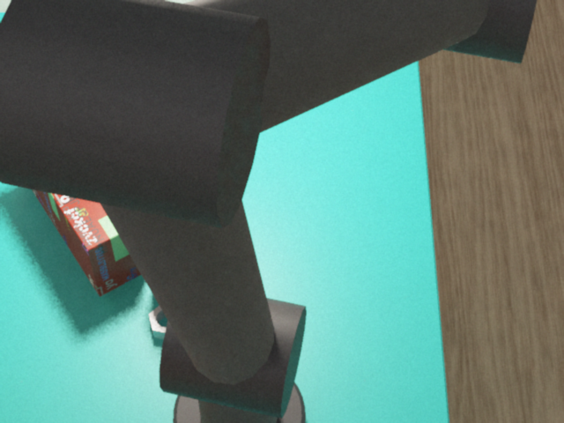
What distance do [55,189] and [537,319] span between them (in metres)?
1.851

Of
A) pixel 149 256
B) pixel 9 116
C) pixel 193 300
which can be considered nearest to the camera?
pixel 9 116

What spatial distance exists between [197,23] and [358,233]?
78.3 cm

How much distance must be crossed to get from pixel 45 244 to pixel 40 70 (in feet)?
2.584

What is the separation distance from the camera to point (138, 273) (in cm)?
123.2

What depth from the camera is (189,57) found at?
1.600 feet

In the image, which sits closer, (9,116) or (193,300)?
(9,116)

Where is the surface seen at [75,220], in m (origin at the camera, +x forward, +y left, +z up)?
(1.164, 0.206, -0.009)

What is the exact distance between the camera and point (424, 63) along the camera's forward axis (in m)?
2.618

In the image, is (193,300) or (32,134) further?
(193,300)

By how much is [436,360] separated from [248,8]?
2.234 feet

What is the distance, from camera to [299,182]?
4.274ft

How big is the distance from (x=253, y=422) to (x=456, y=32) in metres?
0.442

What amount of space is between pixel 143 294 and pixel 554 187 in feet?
4.630

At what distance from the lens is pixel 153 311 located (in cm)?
119.5

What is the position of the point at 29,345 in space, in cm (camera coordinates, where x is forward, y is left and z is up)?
(119.3, 25.7, -13.6)

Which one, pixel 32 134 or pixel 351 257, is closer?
pixel 32 134

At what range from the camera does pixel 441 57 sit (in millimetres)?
2628

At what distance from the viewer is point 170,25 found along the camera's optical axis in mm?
498

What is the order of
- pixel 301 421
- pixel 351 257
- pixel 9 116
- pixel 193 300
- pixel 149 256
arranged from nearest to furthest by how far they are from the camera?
1. pixel 9 116
2. pixel 149 256
3. pixel 193 300
4. pixel 301 421
5. pixel 351 257

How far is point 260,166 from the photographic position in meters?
1.315

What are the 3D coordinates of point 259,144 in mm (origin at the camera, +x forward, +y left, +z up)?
(1332, 26, 77)

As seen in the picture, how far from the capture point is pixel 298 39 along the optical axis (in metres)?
0.587
